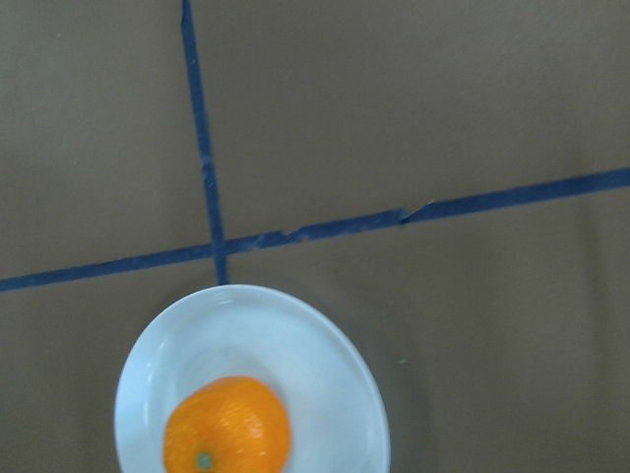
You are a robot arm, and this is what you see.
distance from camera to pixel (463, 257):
11 in
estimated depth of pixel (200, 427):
10 in
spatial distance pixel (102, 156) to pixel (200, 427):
8 in
